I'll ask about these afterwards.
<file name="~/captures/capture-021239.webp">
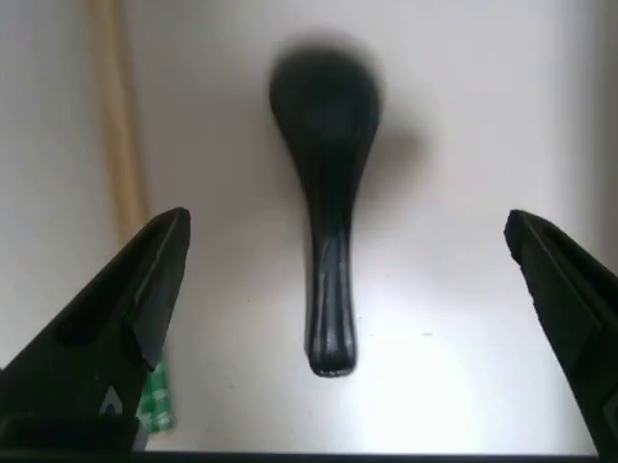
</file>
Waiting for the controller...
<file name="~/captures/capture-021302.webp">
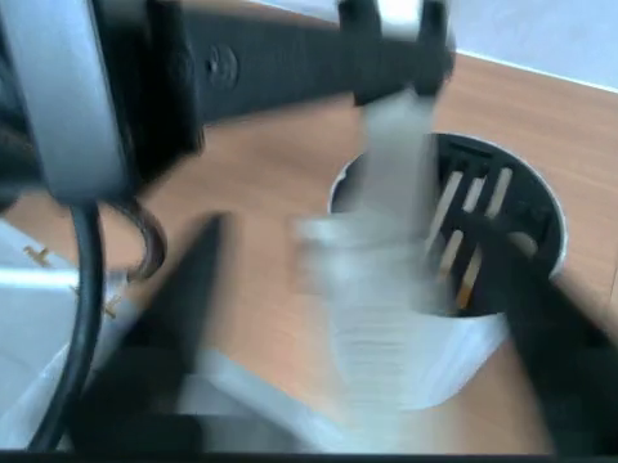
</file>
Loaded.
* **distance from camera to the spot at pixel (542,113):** 60.4 cm
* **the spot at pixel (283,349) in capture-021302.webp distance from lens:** 42.3 cm
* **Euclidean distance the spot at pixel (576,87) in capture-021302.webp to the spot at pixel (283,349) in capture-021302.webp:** 57.8 cm
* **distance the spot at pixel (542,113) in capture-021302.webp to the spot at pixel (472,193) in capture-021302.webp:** 43.7 cm
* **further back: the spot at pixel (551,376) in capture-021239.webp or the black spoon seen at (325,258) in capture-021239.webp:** The spot at pixel (551,376) in capture-021239.webp
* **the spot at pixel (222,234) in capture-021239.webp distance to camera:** 20.2 cm
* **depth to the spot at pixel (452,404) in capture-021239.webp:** 21.9 cm
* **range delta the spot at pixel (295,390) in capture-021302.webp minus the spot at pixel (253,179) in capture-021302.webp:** -17.6 cm
